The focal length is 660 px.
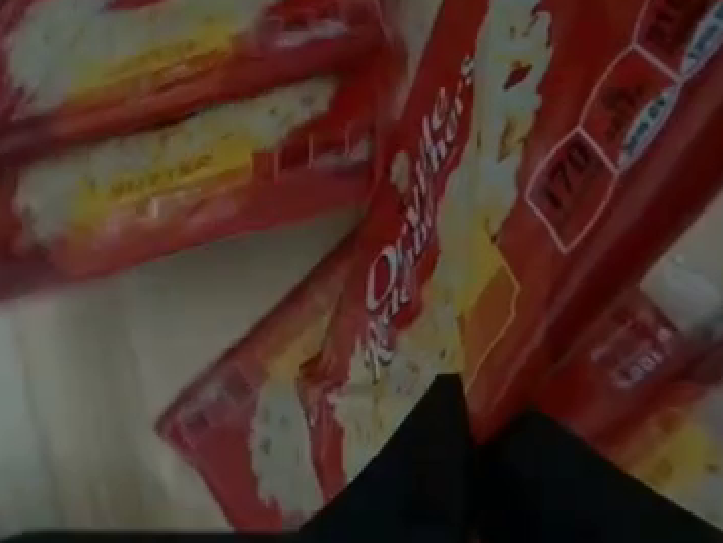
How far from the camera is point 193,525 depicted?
24.8 centimetres

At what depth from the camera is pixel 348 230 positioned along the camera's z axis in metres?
0.237

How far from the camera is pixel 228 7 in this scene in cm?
23.2

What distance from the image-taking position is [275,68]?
0.215m

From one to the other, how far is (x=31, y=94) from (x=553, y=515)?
0.250 metres

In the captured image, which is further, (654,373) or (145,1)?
(145,1)

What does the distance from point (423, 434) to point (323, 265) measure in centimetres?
15.8

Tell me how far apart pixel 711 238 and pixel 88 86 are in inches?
8.69

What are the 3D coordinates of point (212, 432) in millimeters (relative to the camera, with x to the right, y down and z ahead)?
(-52, 57, 234)

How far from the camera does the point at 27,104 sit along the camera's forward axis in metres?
0.250

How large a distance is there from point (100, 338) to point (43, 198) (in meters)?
0.062

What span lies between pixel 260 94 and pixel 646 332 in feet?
0.469

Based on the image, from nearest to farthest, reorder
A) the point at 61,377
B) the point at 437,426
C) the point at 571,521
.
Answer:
the point at 571,521
the point at 437,426
the point at 61,377

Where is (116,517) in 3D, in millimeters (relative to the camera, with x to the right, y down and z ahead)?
(-94, 95, 257)

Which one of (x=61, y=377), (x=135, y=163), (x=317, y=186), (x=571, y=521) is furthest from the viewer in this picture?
(x=61, y=377)

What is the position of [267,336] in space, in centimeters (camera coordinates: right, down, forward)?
(-3.3, 2.3, 23.5)

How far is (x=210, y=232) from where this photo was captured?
0.199 meters

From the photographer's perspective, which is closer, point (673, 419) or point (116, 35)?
point (673, 419)

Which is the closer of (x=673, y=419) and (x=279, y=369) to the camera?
(x=673, y=419)

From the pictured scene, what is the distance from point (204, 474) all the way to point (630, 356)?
149mm

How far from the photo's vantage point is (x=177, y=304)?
257 millimetres

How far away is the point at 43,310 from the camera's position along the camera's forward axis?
0.899 feet

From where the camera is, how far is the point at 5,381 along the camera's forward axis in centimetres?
27.6
